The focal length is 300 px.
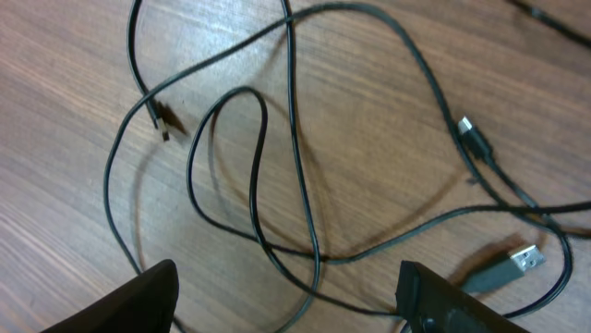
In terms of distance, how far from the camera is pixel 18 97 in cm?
26.5

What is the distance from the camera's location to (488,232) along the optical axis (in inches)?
6.64

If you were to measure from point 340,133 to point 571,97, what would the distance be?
118 mm

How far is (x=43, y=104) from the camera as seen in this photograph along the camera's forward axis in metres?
0.257

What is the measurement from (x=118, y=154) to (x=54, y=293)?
0.540 ft

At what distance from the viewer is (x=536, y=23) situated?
5.93 inches

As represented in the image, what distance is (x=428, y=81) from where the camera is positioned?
6.63 inches

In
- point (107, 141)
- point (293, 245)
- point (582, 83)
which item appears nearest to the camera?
point (582, 83)

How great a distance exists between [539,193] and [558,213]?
1.3 centimetres

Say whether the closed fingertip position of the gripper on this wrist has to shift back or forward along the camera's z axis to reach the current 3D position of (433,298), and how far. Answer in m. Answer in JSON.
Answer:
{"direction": "back", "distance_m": 0.019}

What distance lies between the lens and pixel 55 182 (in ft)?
0.868

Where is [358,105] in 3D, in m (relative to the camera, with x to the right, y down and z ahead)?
(0.040, -0.036, 0.181)

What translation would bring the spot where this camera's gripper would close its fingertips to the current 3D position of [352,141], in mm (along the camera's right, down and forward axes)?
(37, -50, 90)

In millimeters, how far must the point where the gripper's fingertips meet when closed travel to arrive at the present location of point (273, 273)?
125

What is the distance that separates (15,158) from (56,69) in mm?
100

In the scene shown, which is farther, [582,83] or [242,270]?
[242,270]

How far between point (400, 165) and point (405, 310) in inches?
3.99

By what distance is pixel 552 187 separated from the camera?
15.7cm

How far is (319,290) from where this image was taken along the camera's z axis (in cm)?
20.4

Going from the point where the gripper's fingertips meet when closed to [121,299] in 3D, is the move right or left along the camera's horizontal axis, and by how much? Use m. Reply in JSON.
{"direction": "left", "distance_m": 0.038}

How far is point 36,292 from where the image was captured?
29.3 centimetres

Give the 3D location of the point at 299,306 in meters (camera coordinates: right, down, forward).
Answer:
(0.005, 0.099, 0.209)

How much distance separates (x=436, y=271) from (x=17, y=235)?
0.372 meters

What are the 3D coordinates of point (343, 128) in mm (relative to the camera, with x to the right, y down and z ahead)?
(31, -23, 186)

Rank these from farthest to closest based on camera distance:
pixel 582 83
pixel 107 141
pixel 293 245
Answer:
pixel 107 141
pixel 293 245
pixel 582 83

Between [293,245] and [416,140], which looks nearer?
[416,140]

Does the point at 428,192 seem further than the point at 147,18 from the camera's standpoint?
No
